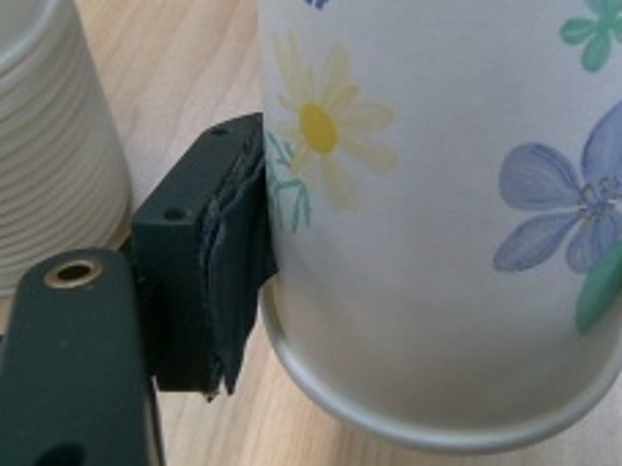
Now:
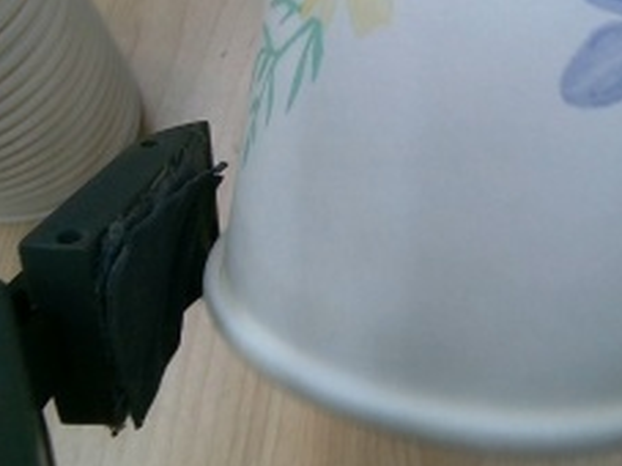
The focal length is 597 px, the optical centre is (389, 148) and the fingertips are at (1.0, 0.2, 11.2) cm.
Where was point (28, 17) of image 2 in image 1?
[48, 99]
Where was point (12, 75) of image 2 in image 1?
[20, 151]
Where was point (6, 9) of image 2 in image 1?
[31, 90]
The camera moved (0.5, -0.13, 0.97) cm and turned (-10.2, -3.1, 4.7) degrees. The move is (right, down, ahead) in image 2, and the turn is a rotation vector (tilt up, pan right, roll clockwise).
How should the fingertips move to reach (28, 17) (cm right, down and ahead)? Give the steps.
Same point in image 1: (48, 99)
Lens distortion: small
Without the rotation = (48, 99) rotated by (10.2, 3.1, -4.7) degrees = (74, 20)
Shift in x = 74 - 28 = 46 px
Pixels from centre = 74 - 389 = -315 px
Depth = (focal length * move right - pixels from centre * move ahead) / shift = (597 * 0.5 - (-315) * 0.97) / 46 = (298.5 - (-305.55)) / 46 = 604.05 / 46 = 13.1 cm
Right of the camera = (x - centre x) * depth / focal length = (28 - 389) * 13.1 / 597 = -7.9 cm
Down from the camera = (y - centre y) * depth / focal length = (17 - 148) * 13.1 / 597 = -2.9 cm
From the fingertips = (right, down, depth) - fingertips = (-7.9, -2.9, 13.1) - (1.0, 0.2, 11.2) = (-8.9, -3.1, 1.9) cm
Would the fingertips close on that exact spot? no
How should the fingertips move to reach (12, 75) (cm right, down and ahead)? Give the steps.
Same point in image 1: (20, 151)
Lens distortion: small
Without the rotation = (20, 151) rotated by (10.2, 3.1, -4.7) degrees = (57, 74)
Shift in x = 57 - 12 = 45 px
Pixels from centre = 57 - 389 = -332 px
Depth = (focal length * move right - pixels from centre * move ahead) / shift = (597 * 0.5 - (-332) * 0.97) / 45 = (298.5 - (-322.04)) / 45 = 620.54 / 45 = 13.8 cm
Right of the camera = (x - centre x) * depth / focal length = (12 - 389) * 13.8 / 597 = -8.7 cm
Down from the camera = (y - centre y) * depth / focal length = (75 - 148) * 13.8 / 597 = -1.7 cm
From the fingertips = (right, down, depth) - fingertips = (-8.7, -1.7, 13.8) - (1.0, 0.2, 11.2) = (-9.7, -1.9, 2.6) cm
Would the fingertips close on that exact spot? no
